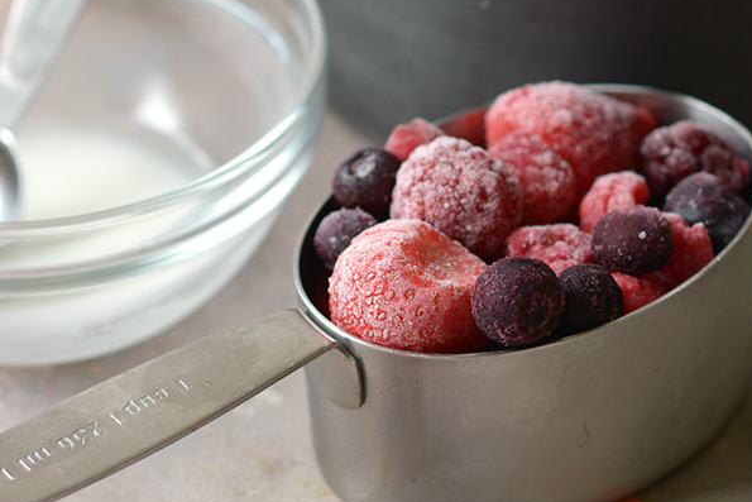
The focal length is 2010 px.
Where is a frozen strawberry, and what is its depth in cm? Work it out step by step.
Position in the image: (573, 125)
Opposite edges: (489, 105), (640, 142)
Apparent size = √((640 − 489)² + (142 − 105)²) = 155 px
Real size ≈ 3.5 cm
Depth = focal length × real size / apparent size = 2010 × 3.5 / 155 = 45.4 cm
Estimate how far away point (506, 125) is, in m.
0.46
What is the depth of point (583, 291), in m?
0.41
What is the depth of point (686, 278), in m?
0.43
